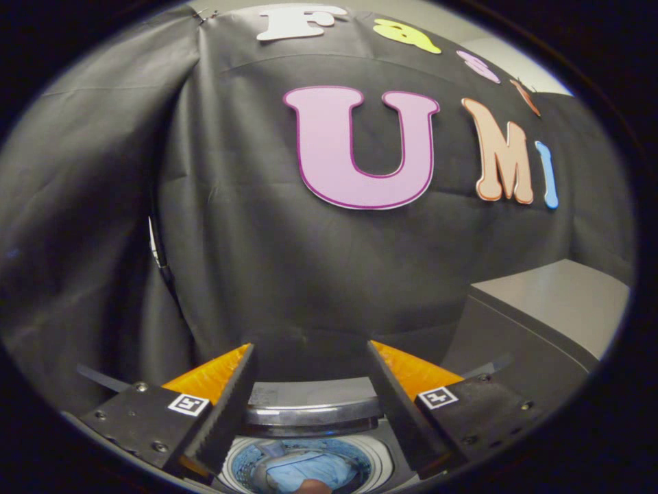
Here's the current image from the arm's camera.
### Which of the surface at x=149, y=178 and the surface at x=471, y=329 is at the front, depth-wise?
the surface at x=471, y=329

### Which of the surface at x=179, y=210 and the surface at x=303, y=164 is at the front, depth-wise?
the surface at x=179, y=210

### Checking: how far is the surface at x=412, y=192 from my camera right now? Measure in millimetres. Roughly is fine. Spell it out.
four hundred eight millimetres

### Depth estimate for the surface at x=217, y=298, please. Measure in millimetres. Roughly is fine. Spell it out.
three hundred seventy-seven millimetres

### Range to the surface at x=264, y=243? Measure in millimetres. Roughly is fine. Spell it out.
four hundred seventeen millimetres

